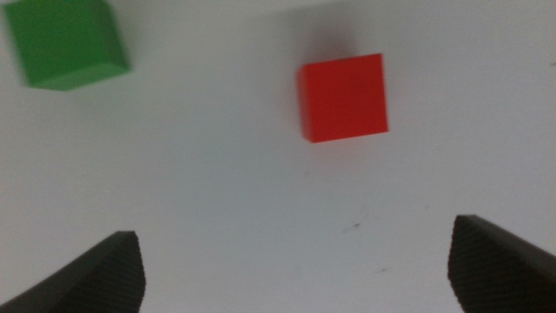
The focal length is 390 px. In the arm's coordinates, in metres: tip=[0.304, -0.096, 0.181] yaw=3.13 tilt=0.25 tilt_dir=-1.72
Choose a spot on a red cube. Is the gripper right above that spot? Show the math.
Red cube: pixel (344, 96)
Where the gripper would land: (277, 165)
Offset right in the picture ≈ 0.042 m
Offset up in the picture ≈ 0.047 m
Picture right, in the arm's axes = (cos(yaw), sin(yaw)) = (cos(3.13), sin(3.13)) = (-1.000, 0.012)
Picture up, in the arm's axes = (-sin(yaw), cos(yaw)) = (-0.012, -1.000)
Move = offset right * picture right + offset up * picture up = 0.042 * (-1.000, 0.012) + 0.047 * (-0.012, -1.000) = (-0.043, -0.046) m
Target = tip + move = (0.304, -0.096) + (-0.043, -0.046) = (0.261, -0.142) m
Distance to move = sqrt((-0.043)^2 + (-0.046)^2) = 0.063 m
Lined up (within 0.02 m)? 0.063 >= 0.02, so no
